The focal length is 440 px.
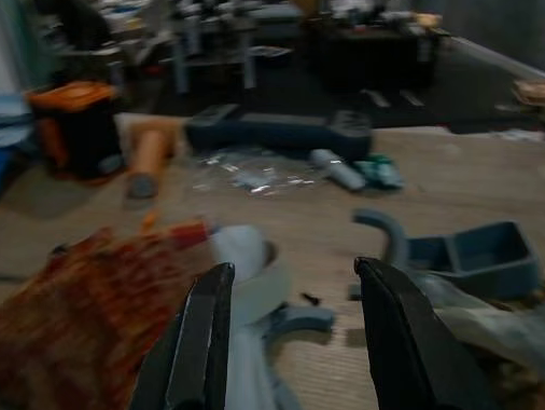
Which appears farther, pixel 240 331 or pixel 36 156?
pixel 36 156

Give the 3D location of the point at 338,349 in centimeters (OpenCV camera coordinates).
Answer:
(3.9, 8.5, 25.9)

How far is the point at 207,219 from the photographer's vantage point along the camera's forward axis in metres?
0.382

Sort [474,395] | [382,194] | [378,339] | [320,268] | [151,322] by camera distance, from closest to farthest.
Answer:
[474,395] → [378,339] → [151,322] → [320,268] → [382,194]

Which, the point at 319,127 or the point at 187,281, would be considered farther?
the point at 319,127

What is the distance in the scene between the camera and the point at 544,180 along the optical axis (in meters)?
0.434

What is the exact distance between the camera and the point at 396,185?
41.9 cm

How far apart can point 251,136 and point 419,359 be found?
41.4 centimetres

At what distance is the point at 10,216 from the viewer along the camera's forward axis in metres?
0.396

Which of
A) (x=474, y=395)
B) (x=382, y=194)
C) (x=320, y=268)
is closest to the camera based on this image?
(x=474, y=395)

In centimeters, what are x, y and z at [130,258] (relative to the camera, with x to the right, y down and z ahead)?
(-6.4, 2.4, 19.6)

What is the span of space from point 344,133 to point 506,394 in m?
0.279

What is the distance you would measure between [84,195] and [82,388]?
0.870 ft

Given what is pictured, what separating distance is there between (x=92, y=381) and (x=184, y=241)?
7.6 cm

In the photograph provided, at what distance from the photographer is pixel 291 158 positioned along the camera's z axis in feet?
1.523

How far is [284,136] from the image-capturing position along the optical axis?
0.463m

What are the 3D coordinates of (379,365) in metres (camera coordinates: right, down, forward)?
(0.022, 0.033, 0.091)

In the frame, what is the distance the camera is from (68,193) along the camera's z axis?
0.429 m

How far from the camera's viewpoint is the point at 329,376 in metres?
0.243

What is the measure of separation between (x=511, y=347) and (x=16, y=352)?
233 millimetres

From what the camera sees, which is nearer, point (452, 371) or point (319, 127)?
point (452, 371)

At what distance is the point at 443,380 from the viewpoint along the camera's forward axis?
0.223 feet

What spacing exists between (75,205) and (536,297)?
380 millimetres
